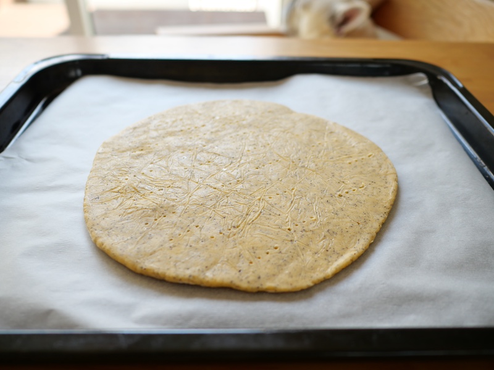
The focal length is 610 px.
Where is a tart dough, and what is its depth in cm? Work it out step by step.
Location: (237, 197)
Edge pixels: (84, 199), (395, 194)
Span in pixels = √((395 - 84)² + (199 - 194)²) = 311 px
Actual span ≈ 24.5 cm
Depth = focal length · actual span / span in pixels = 610 · 24.5 / 311 = 48.1 cm
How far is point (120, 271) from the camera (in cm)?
43.4
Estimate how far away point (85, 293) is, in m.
0.416
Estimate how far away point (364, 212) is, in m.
0.472
